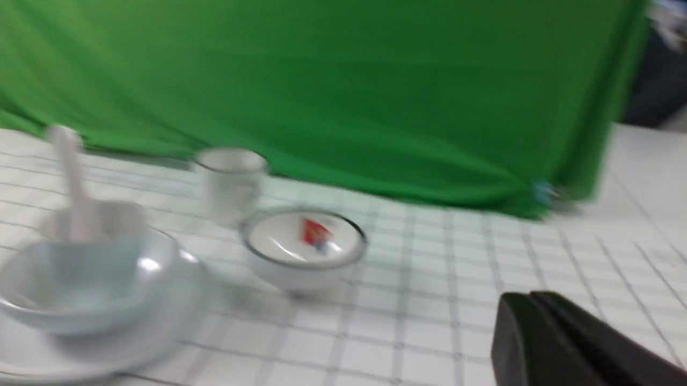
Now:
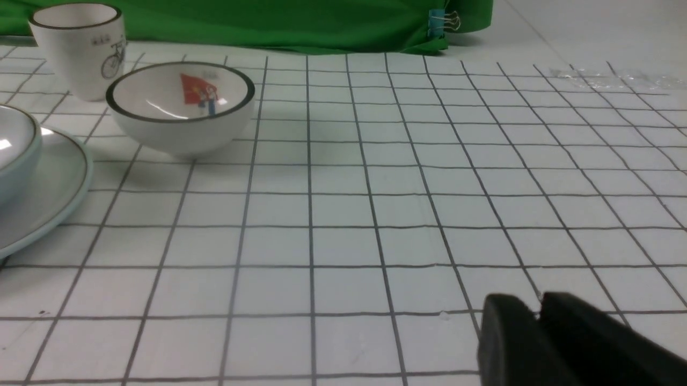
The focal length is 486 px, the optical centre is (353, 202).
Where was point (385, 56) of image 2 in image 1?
[482, 214]
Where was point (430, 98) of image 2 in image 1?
[527, 263]
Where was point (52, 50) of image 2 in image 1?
[207, 185]
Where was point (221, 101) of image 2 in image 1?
[334, 246]
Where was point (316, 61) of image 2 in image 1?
[418, 213]
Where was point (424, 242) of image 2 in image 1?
out of view
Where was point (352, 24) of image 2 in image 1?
[455, 183]
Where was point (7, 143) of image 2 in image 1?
[156, 265]
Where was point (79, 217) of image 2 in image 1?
[194, 335]
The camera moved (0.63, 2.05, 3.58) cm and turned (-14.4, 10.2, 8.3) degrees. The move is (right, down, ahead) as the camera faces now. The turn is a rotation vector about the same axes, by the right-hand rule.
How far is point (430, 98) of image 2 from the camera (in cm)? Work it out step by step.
Same point in image 1: (527, 263)
Lens distortion: small
Without the rotation = (527, 263) rotated by (14.4, -10.2, -8.3) degrees = (433, 122)
Parallax in y = 122 - 98 = 24 px
Pixels from centre = 122 - 202 = -80 px
Depth = (focal length * move down - pixels from centre * move ahead) / parallax = (486 * 2.05 - (-80) * 3.58) / 24 = (996.3 - (-286.4)) / 24 = 1282.7 / 24 = 53.4 cm
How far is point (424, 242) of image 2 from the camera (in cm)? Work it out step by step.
Same point in image 1: out of view, so can't triangulate
Depth: about 34.4 cm
